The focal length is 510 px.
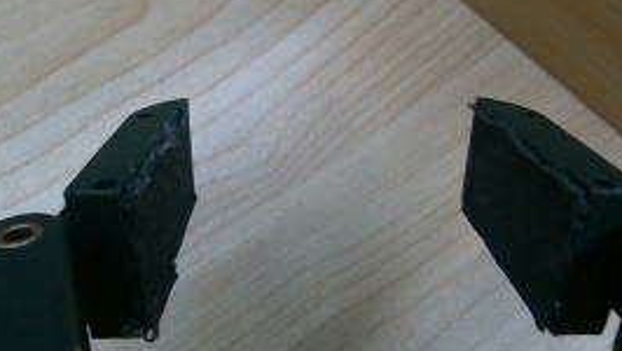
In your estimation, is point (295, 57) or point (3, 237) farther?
point (295, 57)

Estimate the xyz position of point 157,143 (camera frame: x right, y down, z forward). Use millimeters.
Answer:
(-24, -5, 78)

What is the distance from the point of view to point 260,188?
13.0 centimetres

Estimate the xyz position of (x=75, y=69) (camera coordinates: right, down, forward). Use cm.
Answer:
(-6.6, -3.0, 14.0)

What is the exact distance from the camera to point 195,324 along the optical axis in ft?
0.38

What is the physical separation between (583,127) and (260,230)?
3.79 inches

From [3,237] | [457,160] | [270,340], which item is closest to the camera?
[3,237]

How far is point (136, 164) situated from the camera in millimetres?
72

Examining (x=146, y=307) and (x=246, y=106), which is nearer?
(x=146, y=307)

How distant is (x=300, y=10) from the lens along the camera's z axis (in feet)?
0.51

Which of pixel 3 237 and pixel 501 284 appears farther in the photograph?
pixel 501 284

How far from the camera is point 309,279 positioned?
0.12 m

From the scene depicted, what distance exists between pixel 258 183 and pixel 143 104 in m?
0.04

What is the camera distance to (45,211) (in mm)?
122

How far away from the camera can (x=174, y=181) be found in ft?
0.28

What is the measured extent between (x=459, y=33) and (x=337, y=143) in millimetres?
56

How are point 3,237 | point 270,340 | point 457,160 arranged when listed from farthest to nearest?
point 457,160 → point 270,340 → point 3,237

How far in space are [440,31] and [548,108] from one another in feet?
0.13

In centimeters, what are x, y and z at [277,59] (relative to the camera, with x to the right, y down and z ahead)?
(-1.0, -3.4, 14.7)

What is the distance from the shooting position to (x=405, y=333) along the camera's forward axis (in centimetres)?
11.8

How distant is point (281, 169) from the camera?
132mm

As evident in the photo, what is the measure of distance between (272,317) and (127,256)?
0.06 meters

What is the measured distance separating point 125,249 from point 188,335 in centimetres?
5.3
